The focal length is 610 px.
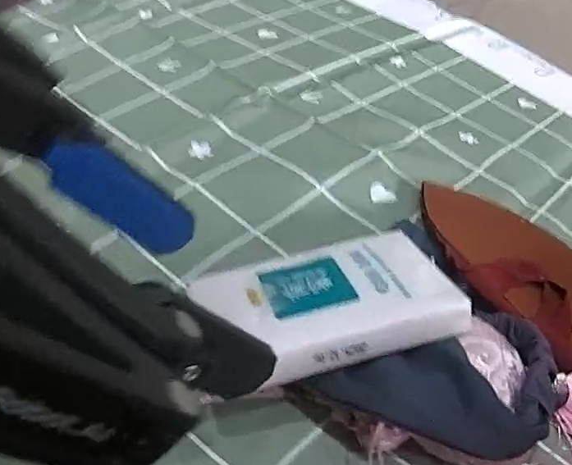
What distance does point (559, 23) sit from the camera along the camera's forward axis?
60.6cm

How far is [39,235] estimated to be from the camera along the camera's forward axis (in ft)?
0.33

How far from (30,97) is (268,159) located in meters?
0.22

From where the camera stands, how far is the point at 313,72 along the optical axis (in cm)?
42.6

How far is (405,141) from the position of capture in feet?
1.24

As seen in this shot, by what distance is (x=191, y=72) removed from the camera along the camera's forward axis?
0.41 m

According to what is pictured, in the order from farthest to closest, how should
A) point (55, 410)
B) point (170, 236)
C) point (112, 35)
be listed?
point (112, 35)
point (170, 236)
point (55, 410)

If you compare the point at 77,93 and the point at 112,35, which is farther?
the point at 112,35

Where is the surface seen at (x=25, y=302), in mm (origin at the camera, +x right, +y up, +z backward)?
(-38, -8, -83)

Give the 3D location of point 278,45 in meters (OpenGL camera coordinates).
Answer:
(-0.009, 0.143, -0.454)

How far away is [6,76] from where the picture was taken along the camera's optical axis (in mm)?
129

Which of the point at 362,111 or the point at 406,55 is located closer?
the point at 362,111

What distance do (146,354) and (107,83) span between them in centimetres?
33.0

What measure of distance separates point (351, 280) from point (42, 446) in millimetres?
159

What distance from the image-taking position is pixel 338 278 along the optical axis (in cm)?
23.4

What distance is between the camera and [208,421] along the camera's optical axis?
0.728 feet

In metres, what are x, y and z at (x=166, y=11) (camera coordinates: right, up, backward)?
(-0.103, 0.187, -0.485)

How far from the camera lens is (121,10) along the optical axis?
0.48 m

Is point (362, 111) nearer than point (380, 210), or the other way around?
point (380, 210)

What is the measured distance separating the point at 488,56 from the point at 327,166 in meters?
0.24

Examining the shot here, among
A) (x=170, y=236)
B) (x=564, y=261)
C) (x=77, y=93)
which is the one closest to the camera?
(x=170, y=236)

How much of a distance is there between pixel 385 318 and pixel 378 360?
16mm

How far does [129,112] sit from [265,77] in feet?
0.32
